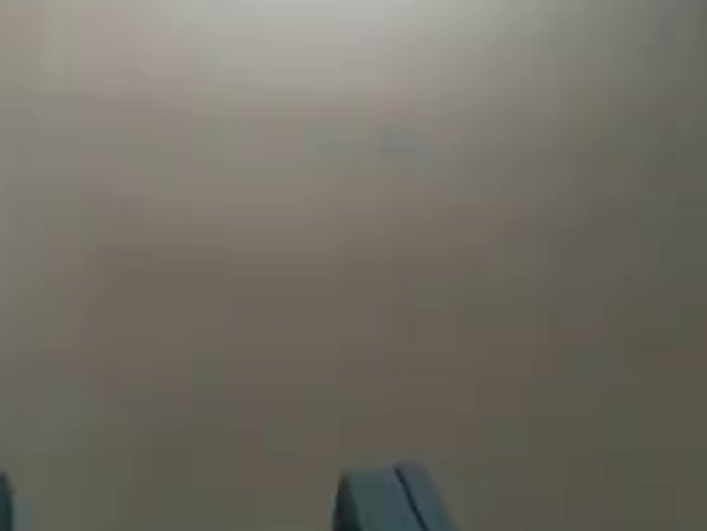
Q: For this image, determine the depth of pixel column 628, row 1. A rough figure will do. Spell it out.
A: Fifty-five centimetres
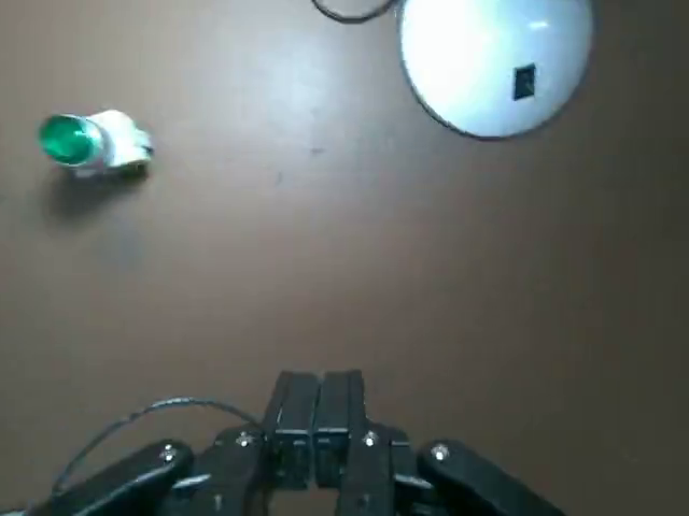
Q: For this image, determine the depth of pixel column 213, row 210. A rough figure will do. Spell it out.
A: Thirty centimetres
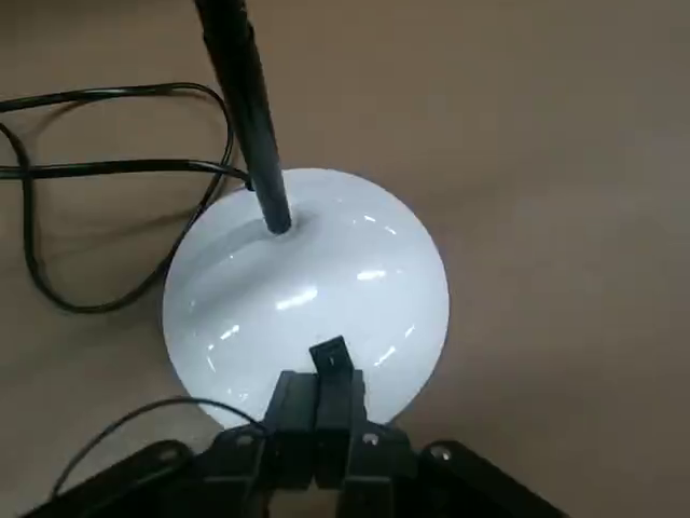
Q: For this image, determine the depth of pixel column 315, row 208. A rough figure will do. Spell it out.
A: Twenty-one centimetres
